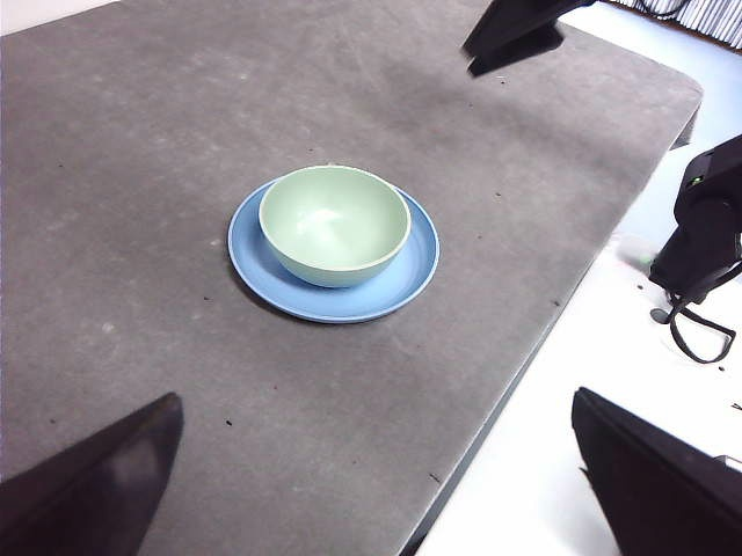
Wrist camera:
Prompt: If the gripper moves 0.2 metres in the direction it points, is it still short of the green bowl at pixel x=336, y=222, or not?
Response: yes

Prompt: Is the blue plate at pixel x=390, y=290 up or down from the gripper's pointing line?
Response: down

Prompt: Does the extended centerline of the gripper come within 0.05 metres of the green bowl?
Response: no

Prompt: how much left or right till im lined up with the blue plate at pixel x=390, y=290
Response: 0.009 metres to the right

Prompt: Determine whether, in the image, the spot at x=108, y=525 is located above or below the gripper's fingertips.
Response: below

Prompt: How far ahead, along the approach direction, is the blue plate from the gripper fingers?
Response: around 0.352 metres

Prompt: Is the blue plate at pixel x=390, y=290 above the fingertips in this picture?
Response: yes

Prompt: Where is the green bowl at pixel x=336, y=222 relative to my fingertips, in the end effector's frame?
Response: 0.045 metres to the left, 0.062 metres down, 0.411 metres forward

